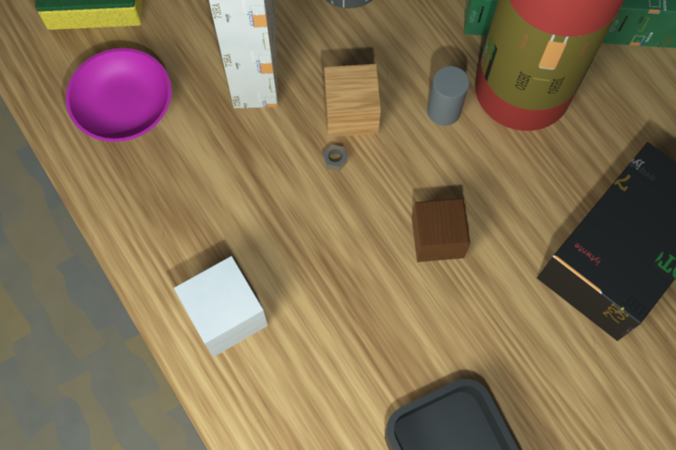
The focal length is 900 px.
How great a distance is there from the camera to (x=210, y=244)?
0.76 metres

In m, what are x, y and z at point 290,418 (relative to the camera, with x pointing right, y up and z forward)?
(-0.038, -0.153, 0.708)

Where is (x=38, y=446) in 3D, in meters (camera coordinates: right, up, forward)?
(-0.448, -0.331, 1.340)

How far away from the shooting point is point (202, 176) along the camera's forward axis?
30.68 inches

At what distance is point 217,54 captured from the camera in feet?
2.69

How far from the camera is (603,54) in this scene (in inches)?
32.37

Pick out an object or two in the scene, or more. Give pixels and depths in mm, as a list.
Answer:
- cylinder [447, 95]: 748 mm
- block [352, 100]: 755 mm

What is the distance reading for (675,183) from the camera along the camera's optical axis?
2.338ft

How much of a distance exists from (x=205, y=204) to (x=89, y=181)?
10.5 centimetres

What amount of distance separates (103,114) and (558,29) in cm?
40.0

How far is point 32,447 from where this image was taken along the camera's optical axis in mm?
1339

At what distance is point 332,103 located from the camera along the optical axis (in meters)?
0.75

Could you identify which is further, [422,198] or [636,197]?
[422,198]

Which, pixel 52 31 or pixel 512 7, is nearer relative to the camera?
pixel 512 7

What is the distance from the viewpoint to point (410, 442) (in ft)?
2.29

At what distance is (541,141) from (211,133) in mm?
292

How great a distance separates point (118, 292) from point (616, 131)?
1.491 ft

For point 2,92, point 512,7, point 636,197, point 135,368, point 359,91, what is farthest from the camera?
point 135,368
